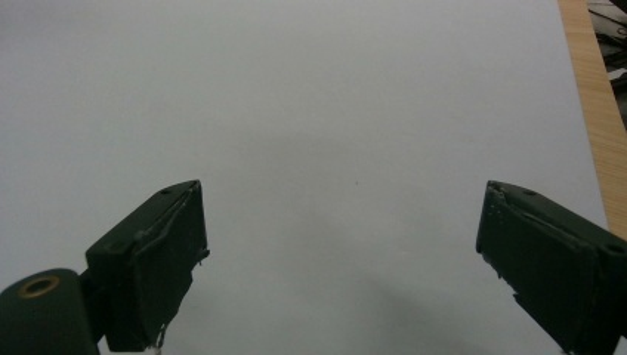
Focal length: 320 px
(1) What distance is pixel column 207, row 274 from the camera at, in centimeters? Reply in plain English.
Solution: The distance between the lens and pixel column 207, row 274 is 13 centimeters.
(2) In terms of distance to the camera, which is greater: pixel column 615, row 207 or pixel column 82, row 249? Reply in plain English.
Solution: Comparing how far pixel column 615, row 207 and pixel column 82, row 249 are from the camera, the farther is pixel column 615, row 207.
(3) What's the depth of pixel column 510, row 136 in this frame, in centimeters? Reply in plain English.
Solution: Pixel column 510, row 136 sits 18 centimeters from the camera.
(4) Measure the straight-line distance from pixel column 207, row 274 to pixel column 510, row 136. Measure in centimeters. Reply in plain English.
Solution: Pixel column 207, row 274 and pixel column 510, row 136 are 17 centimeters apart.
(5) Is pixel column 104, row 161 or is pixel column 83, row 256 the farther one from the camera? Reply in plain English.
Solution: Comparing pixel column 83, row 256 and pixel column 104, row 161, the more distant object is pixel column 104, row 161.
